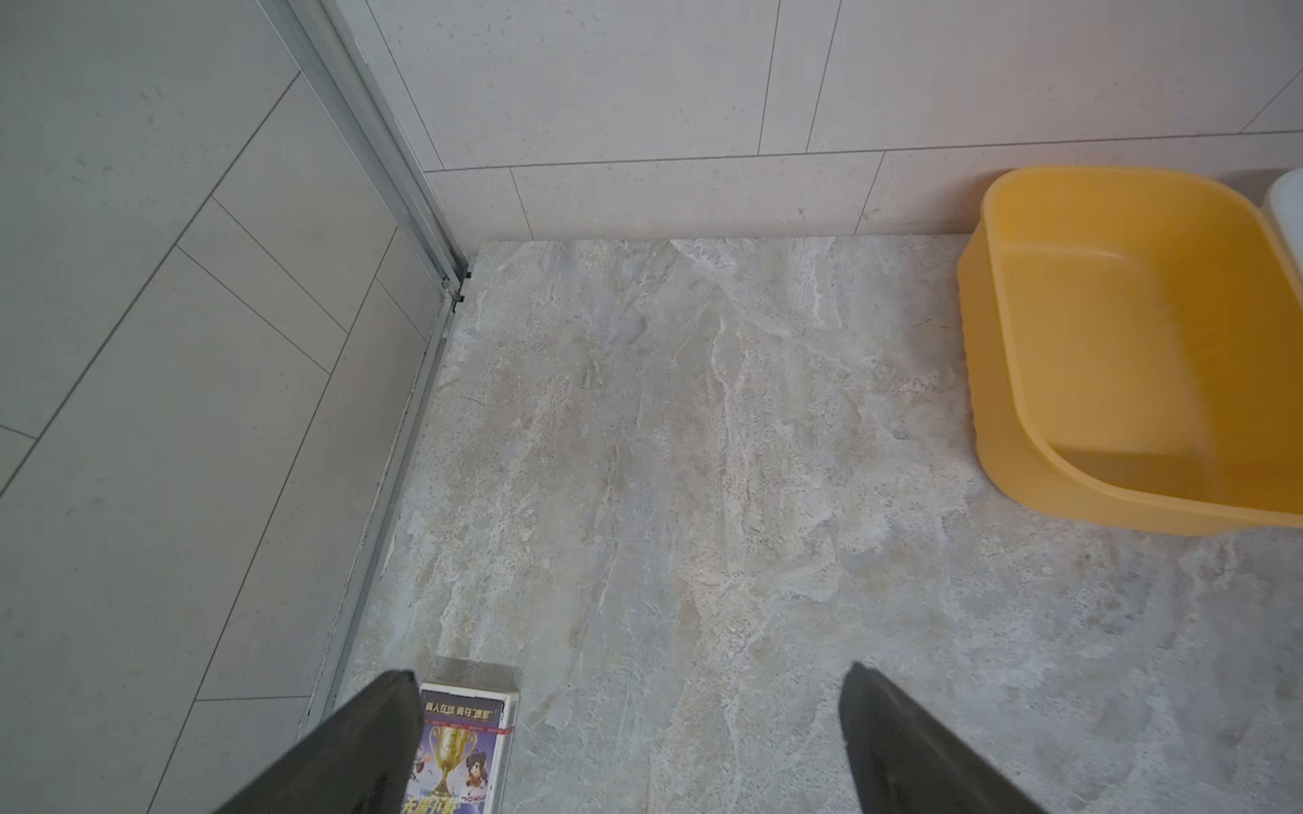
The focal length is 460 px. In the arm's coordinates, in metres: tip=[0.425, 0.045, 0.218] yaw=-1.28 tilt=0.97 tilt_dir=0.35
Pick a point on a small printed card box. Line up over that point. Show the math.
Small printed card box: pixel (462, 747)
Spot straight below the gripper: (666, 687)
Gap right in the image ≈ -0.115 m
Gap up in the image ≈ -0.027 m
Image right, in the arm's axes = (cos(yaw), sin(yaw)) = (cos(-1.28), sin(-1.28)) = (0.287, -0.958)
Image up, in the arm's axes = (-sin(yaw), cos(yaw)) = (0.958, 0.287)
Move = gap right × image right + gap up × image up = -0.115 × (0.287, -0.958) + (-0.027) × (0.958, 0.287) = (-0.059, 0.102) m
Target = tip + move = (0.425, 0.045) + (-0.059, 0.102) = (0.366, 0.147) m
Distance to move = √((-0.059)² + 0.102²) = 0.118 m
Lined up before the move (within 0.02 m)? 0.118 ≥ 0.02, so no
